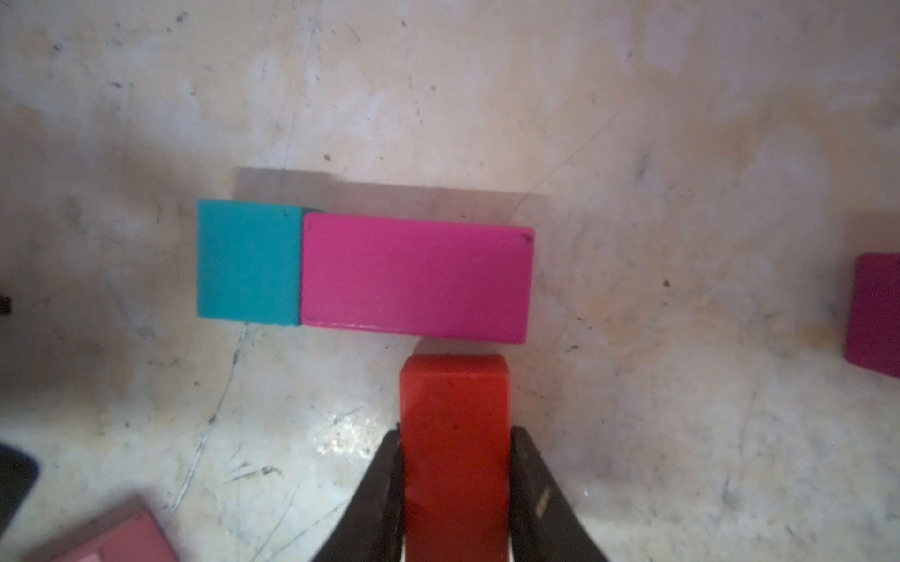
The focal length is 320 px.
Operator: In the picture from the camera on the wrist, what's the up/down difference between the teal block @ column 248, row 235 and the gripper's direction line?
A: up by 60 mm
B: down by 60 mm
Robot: A
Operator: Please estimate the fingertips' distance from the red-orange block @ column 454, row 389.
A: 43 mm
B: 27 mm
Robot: B
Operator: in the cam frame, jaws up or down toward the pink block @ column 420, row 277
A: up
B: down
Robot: A
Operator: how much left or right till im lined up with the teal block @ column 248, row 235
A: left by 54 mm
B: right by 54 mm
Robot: A
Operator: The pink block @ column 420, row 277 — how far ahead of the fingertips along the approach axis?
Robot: 10 mm.
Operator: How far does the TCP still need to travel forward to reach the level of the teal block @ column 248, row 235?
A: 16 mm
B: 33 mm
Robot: A
